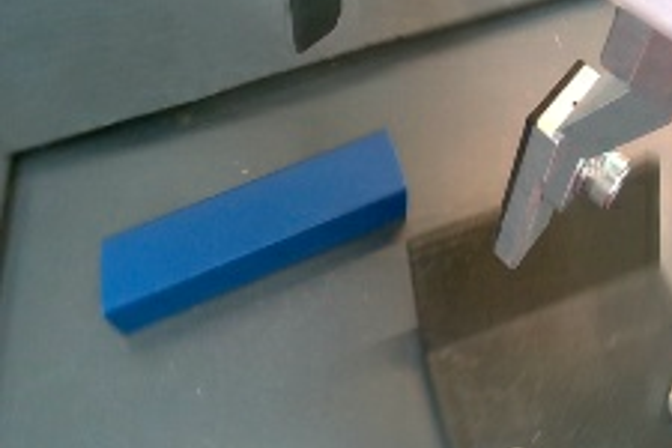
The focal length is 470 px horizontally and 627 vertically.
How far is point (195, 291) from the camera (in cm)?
22.4
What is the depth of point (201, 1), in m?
0.269
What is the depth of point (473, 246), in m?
0.204
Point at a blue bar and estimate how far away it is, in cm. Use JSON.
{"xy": [165, 267], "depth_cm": 21.8}
